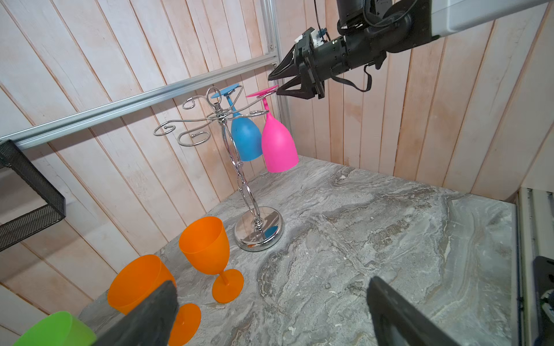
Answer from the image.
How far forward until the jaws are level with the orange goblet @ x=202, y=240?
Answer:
24.7 cm
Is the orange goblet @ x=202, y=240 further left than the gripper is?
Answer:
Yes
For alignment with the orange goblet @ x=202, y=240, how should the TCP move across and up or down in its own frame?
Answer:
Left: 13.8 cm, down: 20.1 cm
